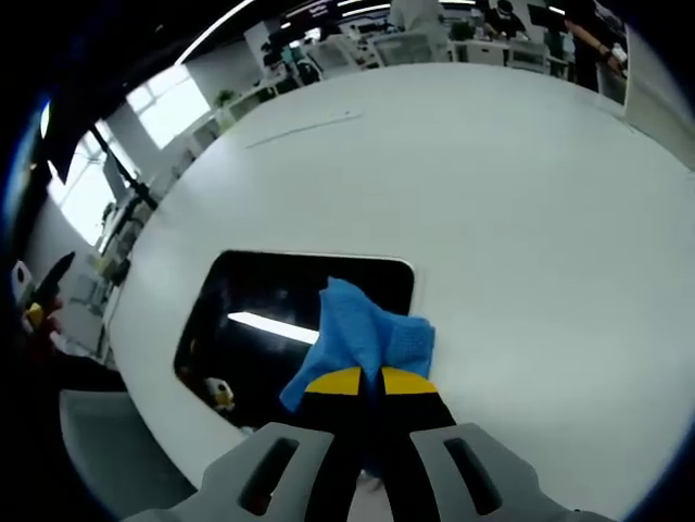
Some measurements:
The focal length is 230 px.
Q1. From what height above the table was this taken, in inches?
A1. 6 in

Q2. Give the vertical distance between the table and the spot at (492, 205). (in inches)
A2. 0 in

